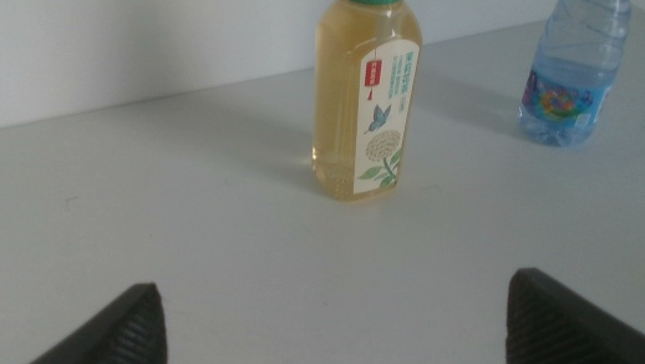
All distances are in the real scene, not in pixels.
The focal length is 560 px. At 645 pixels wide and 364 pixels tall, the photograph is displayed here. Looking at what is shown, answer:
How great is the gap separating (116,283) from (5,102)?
23.8 centimetres

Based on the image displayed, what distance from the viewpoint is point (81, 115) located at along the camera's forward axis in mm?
514

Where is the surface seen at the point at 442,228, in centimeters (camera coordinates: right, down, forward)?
(8.8, 3.4, 41.1)

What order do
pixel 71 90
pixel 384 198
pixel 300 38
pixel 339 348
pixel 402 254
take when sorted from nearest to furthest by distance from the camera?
pixel 339 348, pixel 402 254, pixel 384 198, pixel 71 90, pixel 300 38

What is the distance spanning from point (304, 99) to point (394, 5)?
0.226 m

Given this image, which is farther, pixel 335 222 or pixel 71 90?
pixel 71 90

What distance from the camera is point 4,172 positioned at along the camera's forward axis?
445 mm

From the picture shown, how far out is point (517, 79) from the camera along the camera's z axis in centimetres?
59.7

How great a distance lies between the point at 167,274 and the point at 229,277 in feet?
0.132

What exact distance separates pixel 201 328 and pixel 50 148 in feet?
0.770

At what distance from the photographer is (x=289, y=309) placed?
13.69 inches

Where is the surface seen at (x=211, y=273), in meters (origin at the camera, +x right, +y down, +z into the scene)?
(-0.073, 0.060, 0.369)

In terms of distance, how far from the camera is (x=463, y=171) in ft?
1.534

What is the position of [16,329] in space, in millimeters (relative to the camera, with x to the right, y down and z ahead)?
(-177, 85, 330)

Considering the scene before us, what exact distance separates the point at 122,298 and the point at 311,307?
251 millimetres

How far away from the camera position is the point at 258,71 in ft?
1.913

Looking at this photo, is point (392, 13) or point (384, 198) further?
point (384, 198)

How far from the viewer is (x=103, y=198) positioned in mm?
424

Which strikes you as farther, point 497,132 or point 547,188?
point 497,132

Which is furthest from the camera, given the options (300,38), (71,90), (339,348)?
(300,38)

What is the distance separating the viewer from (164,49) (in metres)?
0.525

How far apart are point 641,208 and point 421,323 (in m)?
0.219

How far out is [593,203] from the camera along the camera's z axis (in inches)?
17.25
